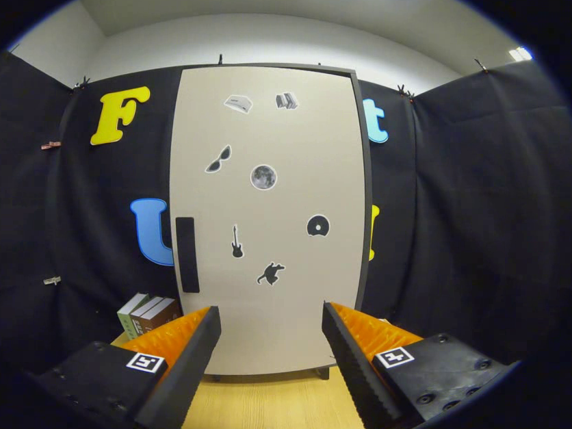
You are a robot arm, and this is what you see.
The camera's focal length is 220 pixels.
Could you work out the distance between the spot at pixel (x=136, y=251) and the spot at pixel (x=426, y=146)? Use millimeters. 1452 mm.
Is the camera more than 400 mm away from the spot at pixel (x=397, y=150)? (yes/no) Yes.
Is the spot at pixel (x=453, y=135) more in the foreground than the spot at pixel (x=99, y=176)? (yes/no) No.
Find the real distance, not the image one, between the spot at pixel (x=453, y=135) and the spot at pixel (x=99, y=176). Use millimeters. 1578 mm.
Not the pixel distance, the real one: how far is the spot at pixel (x=119, y=186) from the spot at pixel (x=386, y=131)? Use millimeters. 1207 mm.
Of the spot at pixel (x=119, y=186) and the spot at pixel (x=386, y=131), is the latter farther from the camera? (yes/no) Yes.
Out of the spot at pixel (x=136, y=251) and the spot at pixel (x=426, y=146), which is closer in? The spot at pixel (x=136, y=251).
